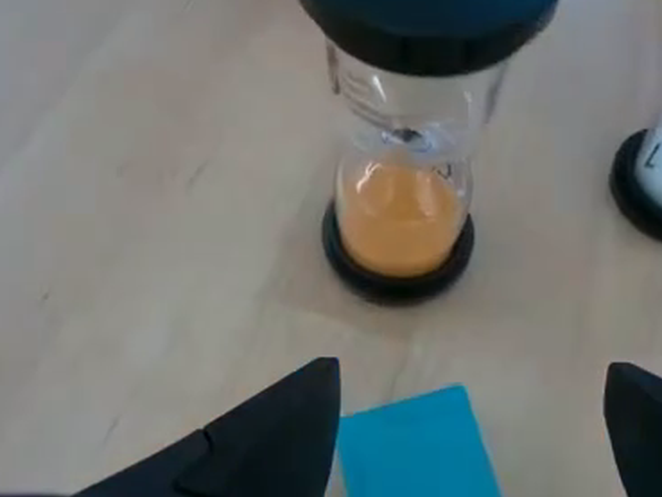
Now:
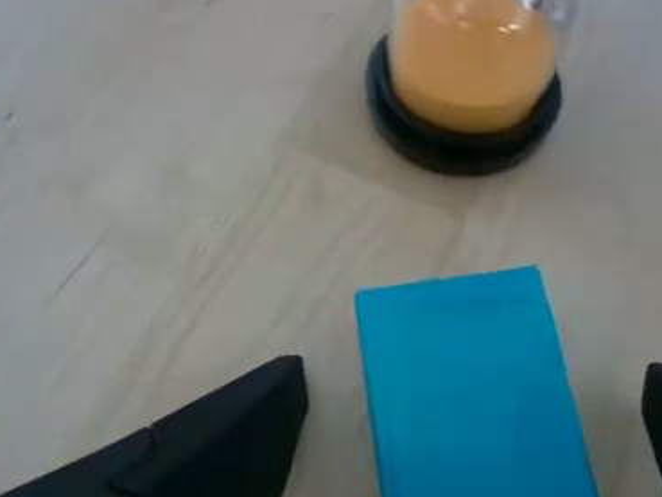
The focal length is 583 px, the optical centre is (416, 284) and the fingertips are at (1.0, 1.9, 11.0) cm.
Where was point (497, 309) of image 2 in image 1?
[435, 422]
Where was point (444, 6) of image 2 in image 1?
[376, 206]
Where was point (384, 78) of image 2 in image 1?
[336, 241]
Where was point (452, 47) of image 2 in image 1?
[384, 227]
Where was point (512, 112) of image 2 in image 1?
[435, 259]
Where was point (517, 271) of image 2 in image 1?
[448, 390]
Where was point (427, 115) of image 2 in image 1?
[371, 268]
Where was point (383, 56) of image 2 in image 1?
[333, 225]
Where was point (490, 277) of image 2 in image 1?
[429, 397]
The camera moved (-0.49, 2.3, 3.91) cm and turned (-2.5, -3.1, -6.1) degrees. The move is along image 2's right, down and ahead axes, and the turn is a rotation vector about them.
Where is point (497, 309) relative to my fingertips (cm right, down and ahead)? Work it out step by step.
Same point in image 1: (435, 422)
Lens distortion: small
Without the rotation = (435, 422) rotated by (2.5, 3.1, 6.1) degrees = (453, 399)
Shift in y = 399 - 309 = 90 px
Pixels from centre = 399 - 284 = 115 px
Depth = (focal length × move down - pixels from centre × move ahead) / shift = (583 × 2.3 - 115 × 3.91) / 90 = (1340.9 - 449.65) / 90 = 891.25 / 90 = 9.9 cm
Right of the camera = (x - centre x) × depth / focal length = (497 - 416) × 9.9 / 583 = 1.4 cm
Down from the camera = (y - centre y) × depth / focal length = (309 - 284) × 9.9 / 583 = 0.4 cm
From the fingertips = (right, down, depth) - fingertips = (1.4, 0.4, 9.9) - (1.0, 1.9, 11.0) = (0.4, -1.5, -1.1) cm
Between the fingers? maybe
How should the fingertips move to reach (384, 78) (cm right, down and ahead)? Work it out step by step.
Same point in image 1: (336, 241)
Lens distortion: small
Without the rotation = (336, 241) rotated by (2.5, 3.1, 6.1) degrees = (374, 209)
Shift in y = 209 - 78 = 131 px
Pixels from centre = 209 - 284 = -75 px
Depth = (focal length × move down - pixels from centre × move ahead) / shift = (583 × 2.3 - (-75) × 3.91) / 131 = (1340.9 - (-293.25)) / 131 = 1634.15 / 131 = 12.5 cm
Right of the camera = (x - centre x) × depth / focal length = (384 - 416) × 12.5 / 583 = -0.7 cm
Down from the camera = (y - centre y) × depth / focal length = (78 - 284) × 12.5 / 583 = -4.4 cm
From the fingertips = (right, down, depth) - fingertips = (-0.7, -4.4, 12.5) - (1.0, 1.9, 11.0) = (-1.7, -6.3, 1.5) cm
Between the fingers? no
